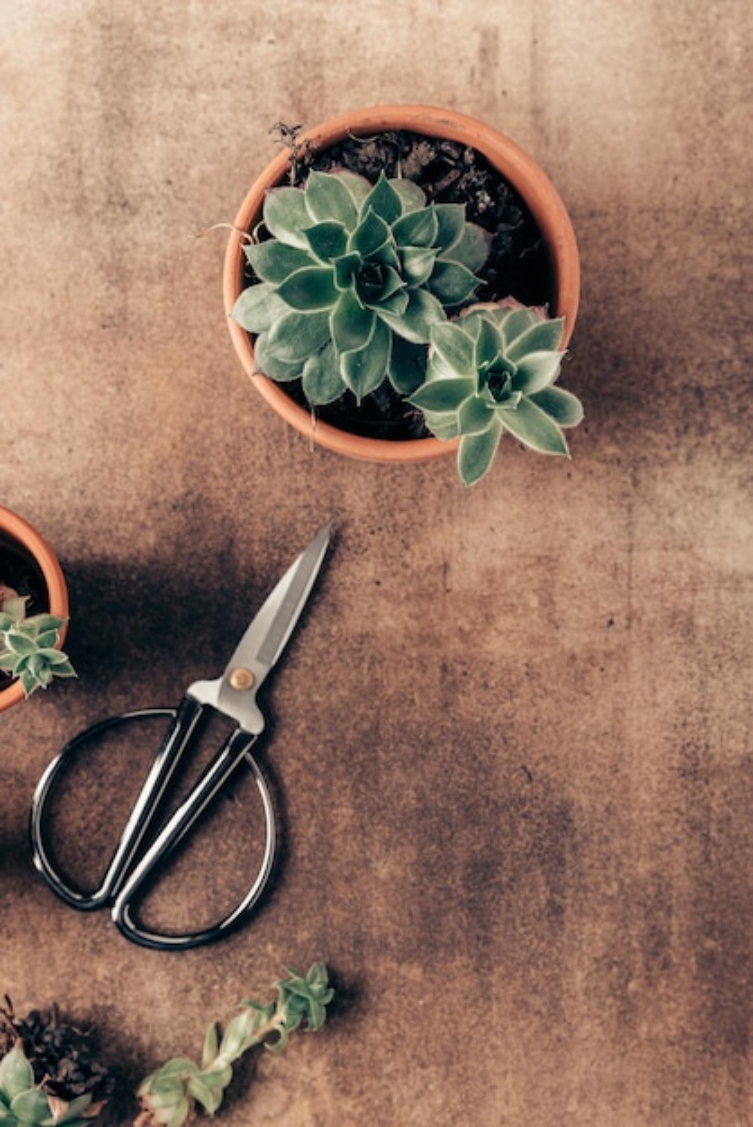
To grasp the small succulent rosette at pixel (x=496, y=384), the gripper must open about 0.060 metres.
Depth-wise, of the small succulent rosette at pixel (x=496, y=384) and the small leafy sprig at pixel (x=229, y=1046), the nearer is the small succulent rosette.
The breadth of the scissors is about 0.080 metres.
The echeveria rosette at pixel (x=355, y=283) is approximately 0.083 metres in width.
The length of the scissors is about 0.172 metres.
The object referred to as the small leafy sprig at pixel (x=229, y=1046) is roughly 0.095 metres long.
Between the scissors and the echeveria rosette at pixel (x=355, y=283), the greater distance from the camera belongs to the scissors.
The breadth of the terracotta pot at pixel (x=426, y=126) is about 0.121 metres.
